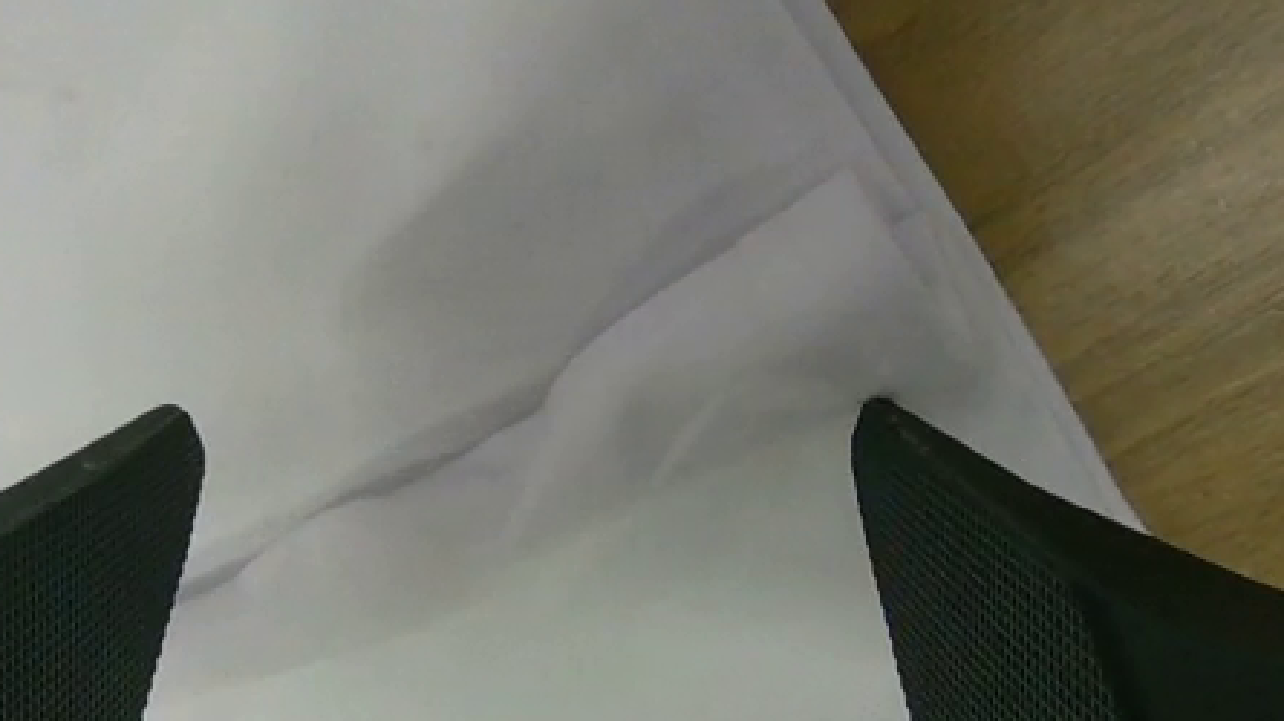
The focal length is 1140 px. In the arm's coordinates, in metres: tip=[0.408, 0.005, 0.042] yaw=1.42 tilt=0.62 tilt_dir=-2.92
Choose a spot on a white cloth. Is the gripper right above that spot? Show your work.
White cloth: pixel (246, 4)
Going straight down, the gripper lands at: (566, 363)
Offset right in the picture ≈ -0.046 m
Offset up in the picture ≈ 0.053 m
Picture right, in the arm's axes = (cos(yaw), sin(yaw)) = (cos(1.42), sin(1.42)) = (0.150, 0.989)
Picture up, in the arm's axes = (-sin(yaw), cos(yaw)) = (-0.989, 0.150)
Move = offset right * picture right + offset up * picture up = -0.046 * (0.150, 0.989) + 0.053 * (-0.989, 0.150) = (-0.059, -0.038) m
Target = tip + move = (0.408, 0.005) + (-0.059, -0.038) = (0.349, -0.033) m
Distance to move = sqrt((-0.059)^2 + (-0.038)^2) = 0.070 m
Lined up (within 0.02 m)? 0.070 >= 0.02, so no
